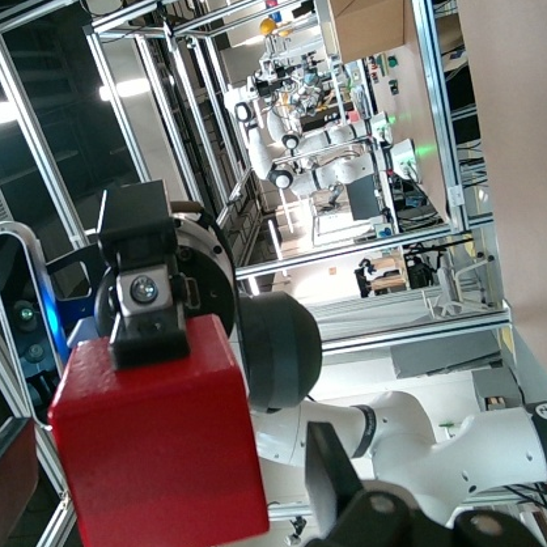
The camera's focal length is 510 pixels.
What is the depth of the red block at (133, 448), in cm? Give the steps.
Real size: about 5.2 cm
Opposite edges: (63, 464), (251, 423)
Apparent size = sqrt((251 - 63)^2 + (464 - 423)^2) = 192 px
Distance = focal length * real size / apparent size = 510 * 5.2 / 192 = 13.8 cm
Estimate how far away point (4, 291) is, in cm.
28.1
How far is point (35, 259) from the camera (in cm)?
28.3
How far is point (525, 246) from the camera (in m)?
1.118
